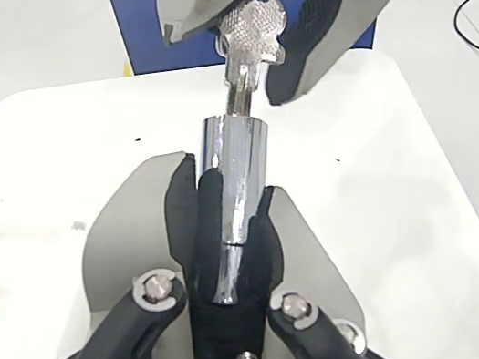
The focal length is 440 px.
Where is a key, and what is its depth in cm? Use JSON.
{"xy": [248, 30], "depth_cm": 12.0}
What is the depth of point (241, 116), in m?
0.12
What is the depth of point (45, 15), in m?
2.14
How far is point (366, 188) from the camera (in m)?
0.47
